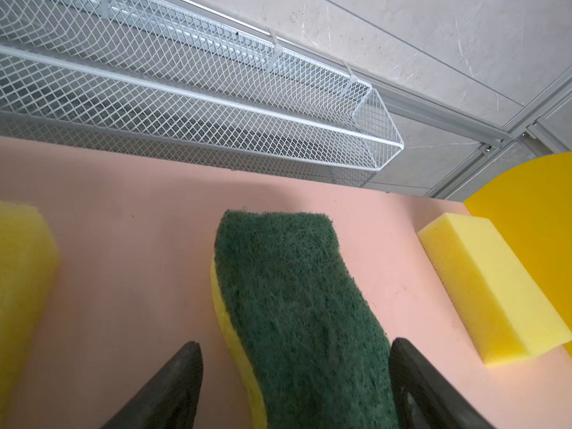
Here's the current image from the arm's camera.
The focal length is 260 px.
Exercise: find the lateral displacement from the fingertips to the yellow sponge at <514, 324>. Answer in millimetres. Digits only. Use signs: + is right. 138
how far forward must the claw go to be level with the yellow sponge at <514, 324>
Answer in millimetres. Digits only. 52
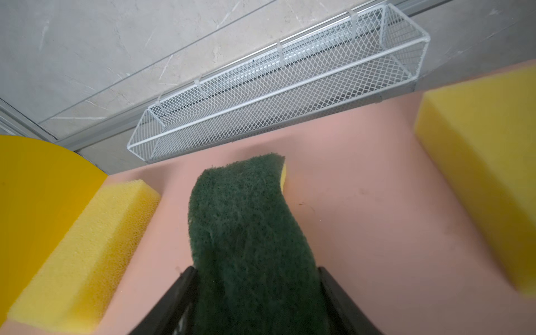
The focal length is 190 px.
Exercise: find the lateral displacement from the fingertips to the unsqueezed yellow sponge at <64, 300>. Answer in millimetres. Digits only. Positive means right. -129
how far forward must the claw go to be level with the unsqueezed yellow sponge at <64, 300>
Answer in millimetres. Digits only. 15
